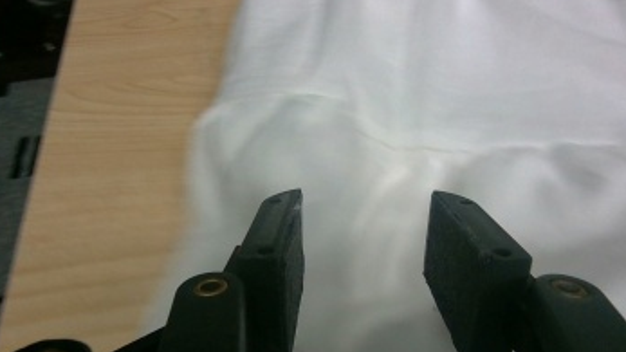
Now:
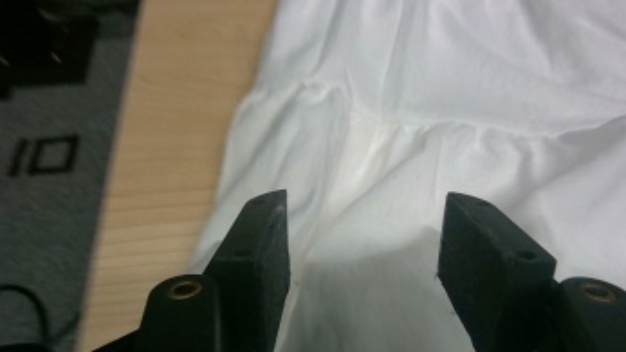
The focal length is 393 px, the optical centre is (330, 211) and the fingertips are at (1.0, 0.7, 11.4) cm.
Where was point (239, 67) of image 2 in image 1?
[199, 68]
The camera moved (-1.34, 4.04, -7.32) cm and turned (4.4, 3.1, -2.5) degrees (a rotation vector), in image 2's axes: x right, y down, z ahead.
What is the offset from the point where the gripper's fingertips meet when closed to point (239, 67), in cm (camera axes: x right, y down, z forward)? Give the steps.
In image 1: (199, 68)
Lens distortion: small
Corrected for the turn = (199, 68) rotated by (-4.4, -3.1, 2.5) degrees = (184, 93)
Shift in x = 184 - 239 = -55 px
Pixels from centre = 184 - 330 = -146 px
Depth = (focal length × move right - pixels from centre × move ahead) / shift = (393 × (-1.34) - (-146) × (-7.32)) / (-55) = (-526.62 - 1068.72) / (-55) = -1595.34 / (-55) = 29.0 cm
Right of the camera = (x - centre x) × depth / focal length = (239 - 330) × 29.0 / 393 = -6.7 cm
Down from the camera = (y - centre y) × depth / focal length = (67 - 211) × 29.0 / 393 = -10.6 cm
From the fingertips = (right, down, depth) - fingertips = (-6.7, -10.6, 29.0) - (1.0, 0.7, 11.4) = (-7.7, -11.3, 17.6) cm
Between the fingers? no
